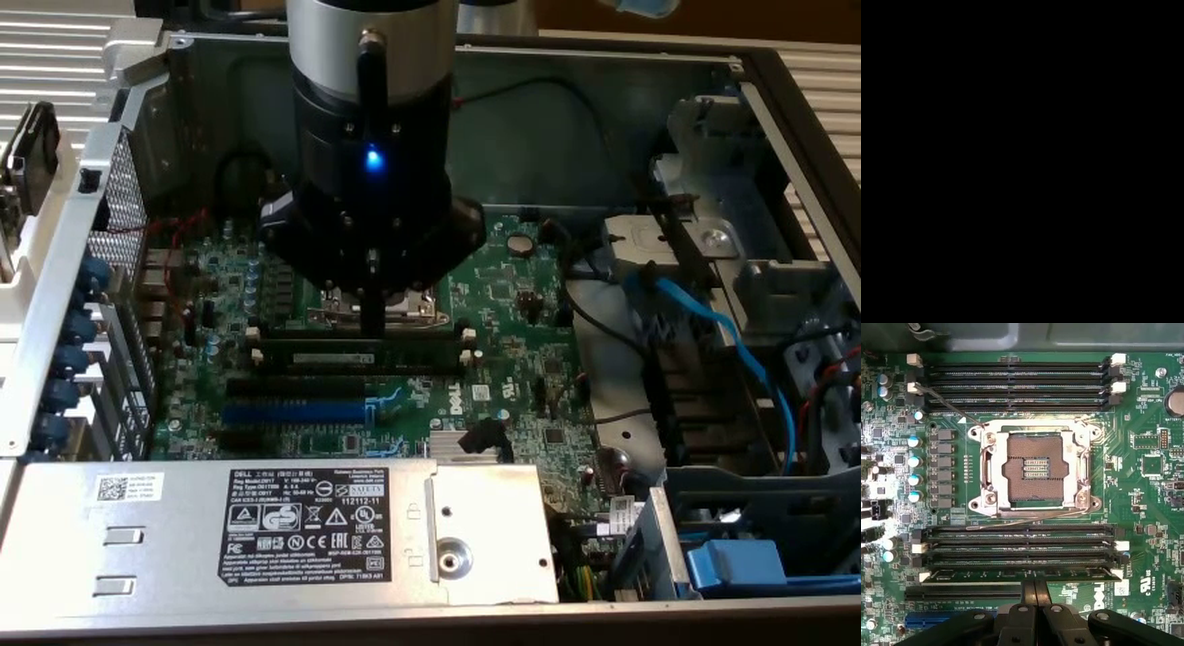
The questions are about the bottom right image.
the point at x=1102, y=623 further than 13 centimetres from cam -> No.
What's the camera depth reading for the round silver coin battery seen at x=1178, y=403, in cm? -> Around 20.8 centimetres.
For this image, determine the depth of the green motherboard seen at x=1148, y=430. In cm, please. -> Around 21.2 centimetres.
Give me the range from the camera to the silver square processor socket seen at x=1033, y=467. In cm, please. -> Around 20.6 centimetres.
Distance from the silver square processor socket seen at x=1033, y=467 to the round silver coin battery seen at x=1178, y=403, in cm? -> Around 12.3 centimetres.
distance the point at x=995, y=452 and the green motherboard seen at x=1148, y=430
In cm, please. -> Around 12.2 centimetres.
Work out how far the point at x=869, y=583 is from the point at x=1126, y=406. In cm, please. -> Around 24.6 centimetres.
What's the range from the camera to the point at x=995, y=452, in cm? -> Around 20.4 centimetres.
